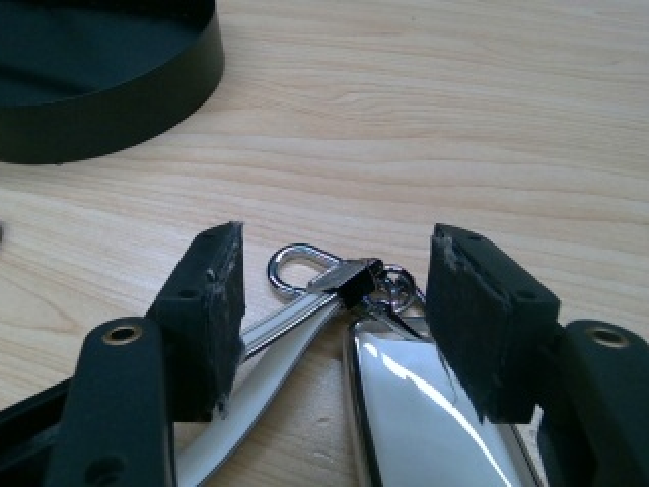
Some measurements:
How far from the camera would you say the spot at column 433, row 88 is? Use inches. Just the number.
9.0
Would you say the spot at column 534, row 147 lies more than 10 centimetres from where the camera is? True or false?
true
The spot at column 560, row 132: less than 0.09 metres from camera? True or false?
false
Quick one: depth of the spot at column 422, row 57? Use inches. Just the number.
9.8
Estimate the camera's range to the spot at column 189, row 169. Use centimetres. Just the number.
19.0
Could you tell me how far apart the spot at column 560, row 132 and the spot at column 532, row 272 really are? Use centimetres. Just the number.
8.5
